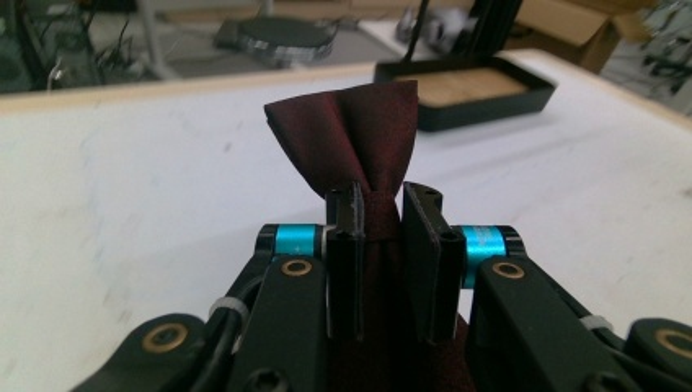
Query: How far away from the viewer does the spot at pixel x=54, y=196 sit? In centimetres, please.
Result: 21.0 centimetres
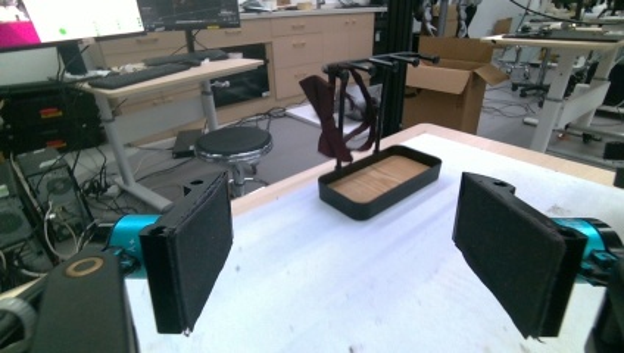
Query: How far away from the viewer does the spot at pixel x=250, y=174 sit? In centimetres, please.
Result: 189.3 centimetres
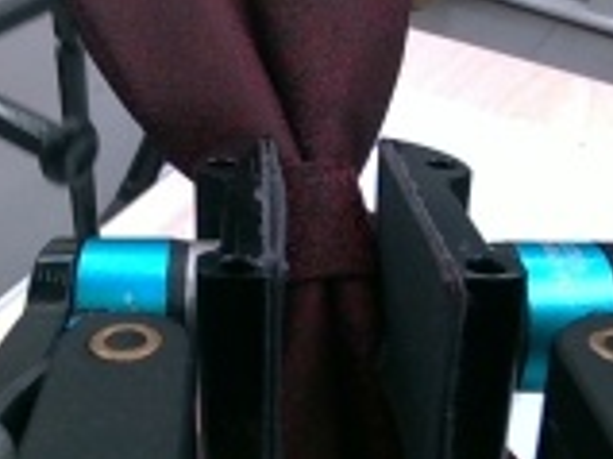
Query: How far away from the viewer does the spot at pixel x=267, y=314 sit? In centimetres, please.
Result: 7.9 centimetres
